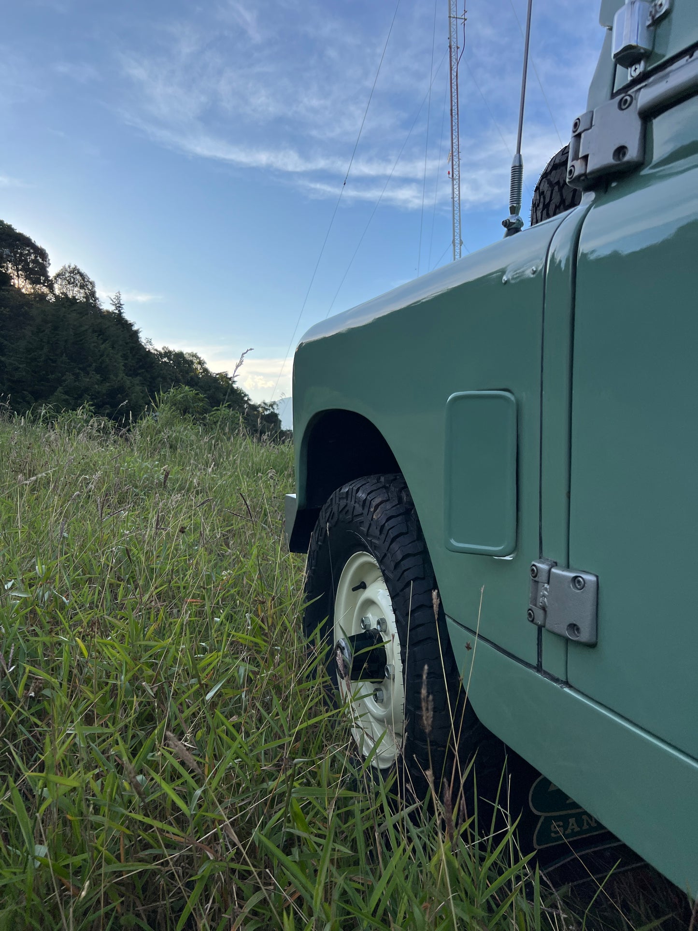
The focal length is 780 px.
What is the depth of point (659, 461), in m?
0.930
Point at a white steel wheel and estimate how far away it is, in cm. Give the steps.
Pixel: (371, 696)
Opposite edges: (358, 553), (384, 767)
Span in the image = sqrt((384 - 358)^2 + (767 - 553)^2) = 216 px
Actual span: about 46.1 cm
Distance from the camera = focal length * actual span / span in the image = 780 * 46.1 / 216 = 166.5 cm
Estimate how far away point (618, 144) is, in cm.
103.2
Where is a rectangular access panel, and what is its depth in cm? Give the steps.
Pixel: (481, 473)
Opposite edges: (481, 391), (481, 553)
Span in the image = 553 - 391 = 162 px
Actual span: about 24.9 cm
Distance from the camera = focal length * actual span / span in the image = 780 * 24.9 / 162 = 119.9 cm
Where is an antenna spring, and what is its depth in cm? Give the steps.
Pixel: (516, 185)
Opposite edges: (514, 215), (518, 153)
Span in the image = sqrt((518 - 514)^2 + (215 - 153)^2) = 62 px
Actual span: about 11.5 cm
Distance from the camera = focal length * actual span / span in the image = 780 * 11.5 / 62 = 144.7 cm
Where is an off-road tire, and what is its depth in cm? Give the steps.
Pixel: (415, 623)
Opposite edges: (345, 486), (471, 802)
Span in the image = sqrt((471 - 345)^2 + (802 - 486)^2) = 340 px
Actual span: about 64.9 cm
Distance from the camera = focal length * actual span / span in the image = 780 * 64.9 / 340 = 148.9 cm
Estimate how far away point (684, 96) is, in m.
0.963
